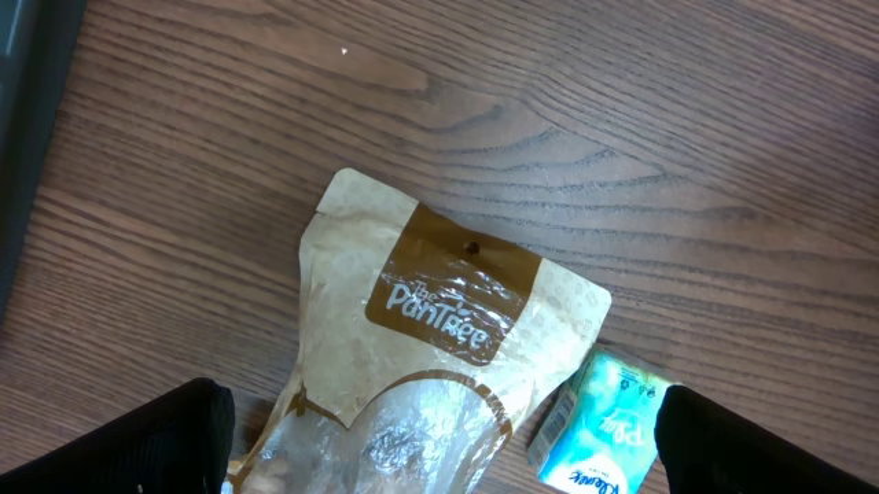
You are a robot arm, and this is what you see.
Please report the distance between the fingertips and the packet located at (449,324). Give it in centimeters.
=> 12
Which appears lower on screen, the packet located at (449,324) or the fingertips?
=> the fingertips
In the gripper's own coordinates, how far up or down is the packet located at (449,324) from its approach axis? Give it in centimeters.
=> down by 6
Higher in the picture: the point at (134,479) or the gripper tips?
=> the gripper tips
